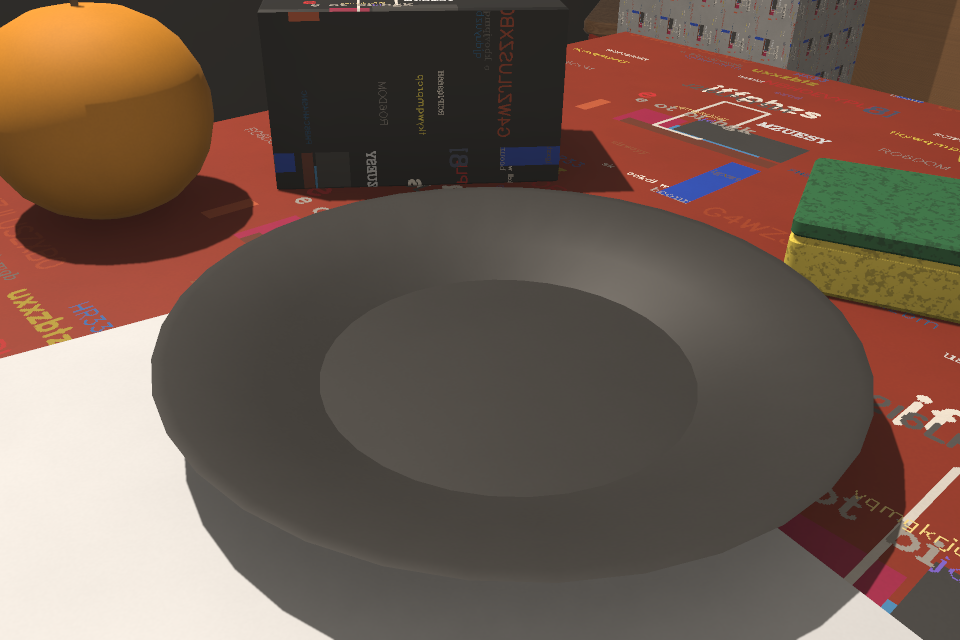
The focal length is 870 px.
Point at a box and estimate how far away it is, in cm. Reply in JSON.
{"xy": [413, 91], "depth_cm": 32.9}
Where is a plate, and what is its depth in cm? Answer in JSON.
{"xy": [512, 384], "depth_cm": 22.3}
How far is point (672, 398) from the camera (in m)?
0.218
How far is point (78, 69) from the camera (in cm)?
27.0
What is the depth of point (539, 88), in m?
0.334
